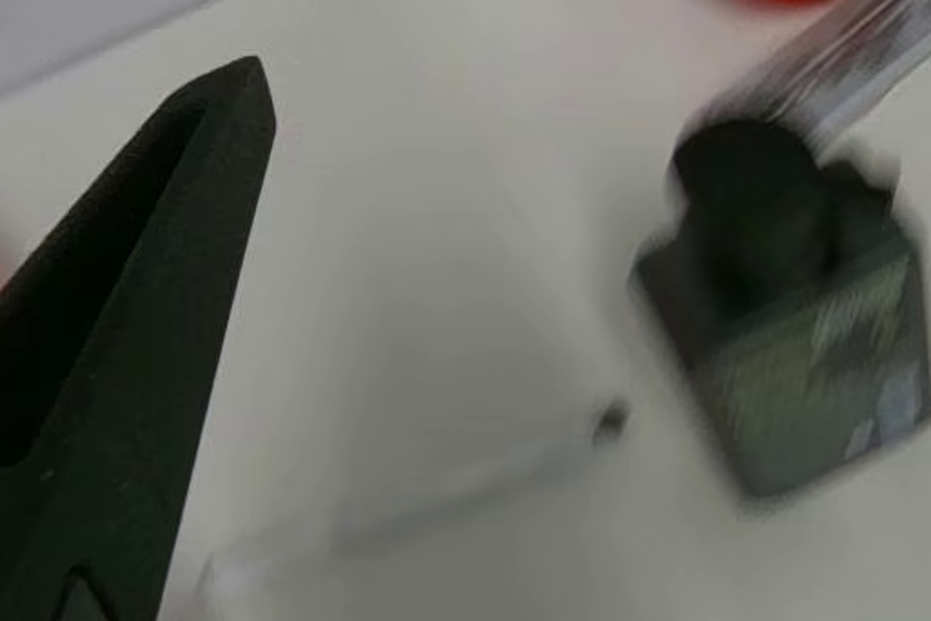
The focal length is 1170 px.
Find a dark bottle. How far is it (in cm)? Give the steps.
Pixel: (786, 287)
Edges: (672, 346), (908, 234)
Size in the image = √((908 - 672)² + (346 - 234)²) = 261 px
Real size ≈ 5.9 cm
Distance from the camera = focal length · real size / size in the image = 1170 · 5.9 / 261 = 26.4 cm
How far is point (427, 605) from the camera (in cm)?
34.6
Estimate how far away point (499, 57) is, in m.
0.47
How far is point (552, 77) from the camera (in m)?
0.46
